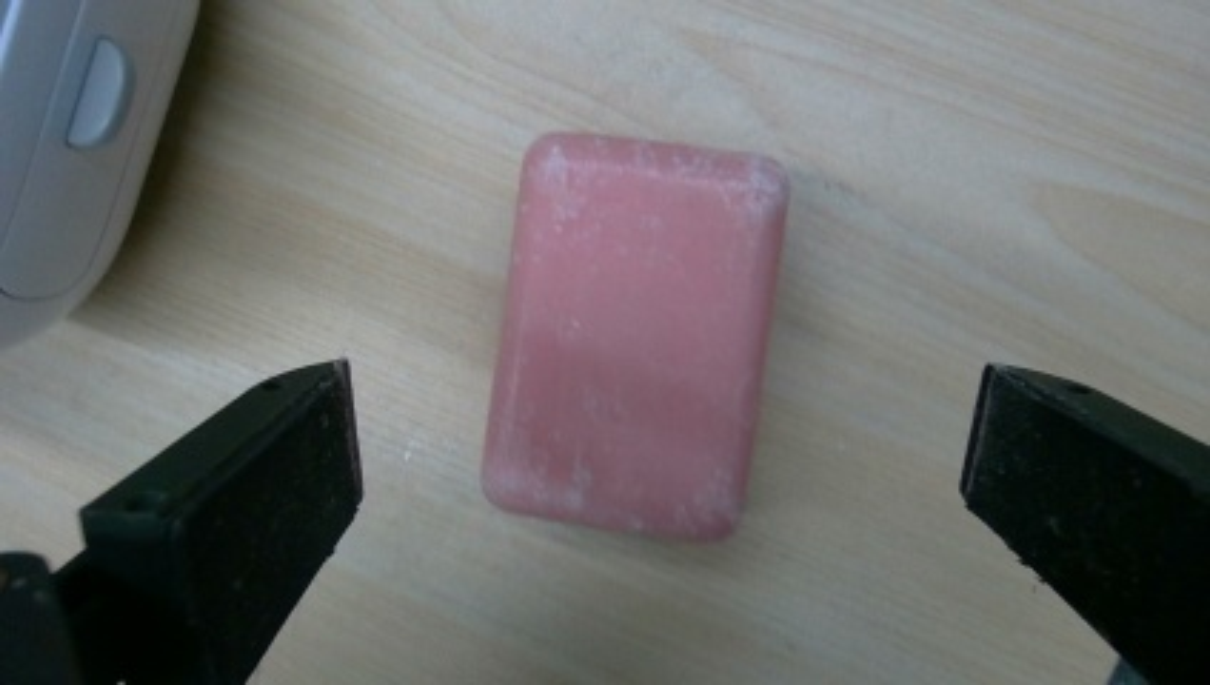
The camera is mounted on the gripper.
How wide should I open the fingers to get around the pink soap bar at (649, 218) in inches?

2.0 inches

wondering how long the pink soap bar at (649, 218) is
Answer in inches.

2.9 inches

Where along the depth axis is the pink soap bar at (649, 218), counting from the camera in inches?

4.6 inches

